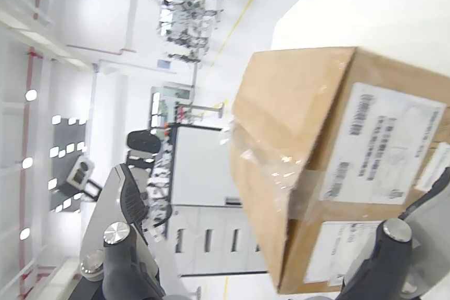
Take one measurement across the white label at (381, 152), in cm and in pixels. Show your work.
Real size ≈ 10.4 cm
Edges: (366, 203), (400, 92)
Size in the image = √((400 − 366)² + (203 − 92)²) = 116 px
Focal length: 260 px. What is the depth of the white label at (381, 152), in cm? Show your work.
Depth = focal length × real size / size in the image = 260 × 10.4 / 116 = 23.3 cm
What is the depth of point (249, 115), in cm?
39.0
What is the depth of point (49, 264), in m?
5.359
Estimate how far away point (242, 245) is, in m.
1.089
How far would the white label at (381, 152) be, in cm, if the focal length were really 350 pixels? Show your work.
Depth = focal length × real size / size in the image = 350 × 10.4 / 116 = 31.4 cm
